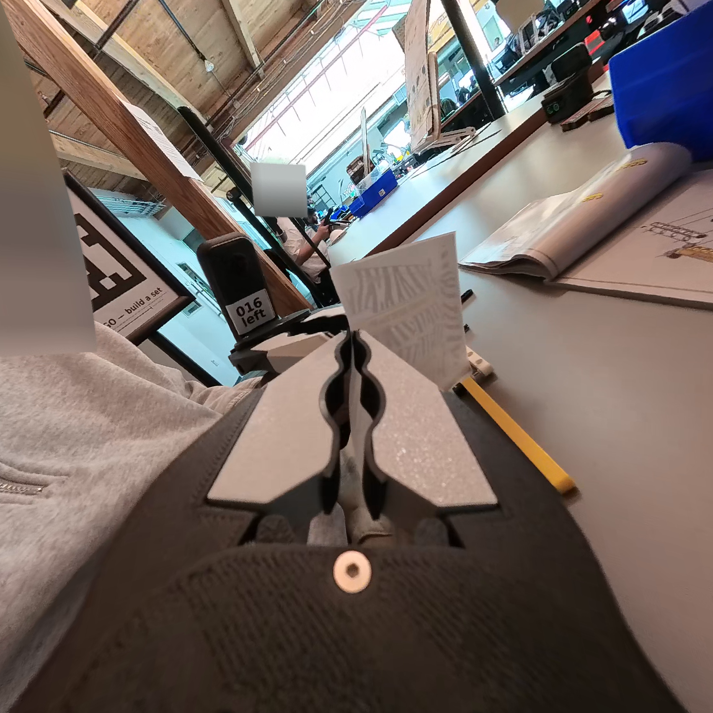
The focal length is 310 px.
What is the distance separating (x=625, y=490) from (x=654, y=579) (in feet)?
0.105

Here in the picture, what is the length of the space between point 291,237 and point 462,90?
3857 mm

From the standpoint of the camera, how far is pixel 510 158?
66.1 centimetres

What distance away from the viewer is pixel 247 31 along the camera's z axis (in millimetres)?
3849

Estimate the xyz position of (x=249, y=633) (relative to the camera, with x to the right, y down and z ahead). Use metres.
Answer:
(-0.015, 0.039, 0.043)

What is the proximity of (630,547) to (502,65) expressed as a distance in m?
5.666

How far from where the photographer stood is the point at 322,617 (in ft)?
0.146

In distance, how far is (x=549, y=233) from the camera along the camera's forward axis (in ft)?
0.855

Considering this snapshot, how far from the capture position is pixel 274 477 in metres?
0.068

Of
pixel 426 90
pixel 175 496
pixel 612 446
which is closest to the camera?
pixel 175 496

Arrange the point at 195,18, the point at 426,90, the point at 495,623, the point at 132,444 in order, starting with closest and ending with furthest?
the point at 495,623
the point at 132,444
the point at 426,90
the point at 195,18

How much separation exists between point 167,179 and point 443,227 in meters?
1.692

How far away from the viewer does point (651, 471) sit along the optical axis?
4.97 inches

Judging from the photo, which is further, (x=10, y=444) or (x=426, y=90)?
(x=426, y=90)

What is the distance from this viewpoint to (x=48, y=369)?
9.59 inches

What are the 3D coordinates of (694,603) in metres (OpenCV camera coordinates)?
(0.105, 0.076, 0.096)

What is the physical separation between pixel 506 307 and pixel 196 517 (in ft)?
0.918

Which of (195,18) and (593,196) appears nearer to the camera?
(593,196)

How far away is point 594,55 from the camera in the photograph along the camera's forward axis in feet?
7.444

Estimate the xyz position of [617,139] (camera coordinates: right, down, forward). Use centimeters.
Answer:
(31.8, -26.5, 38.0)

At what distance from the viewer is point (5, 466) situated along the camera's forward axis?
172mm

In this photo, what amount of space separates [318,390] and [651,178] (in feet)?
1.015
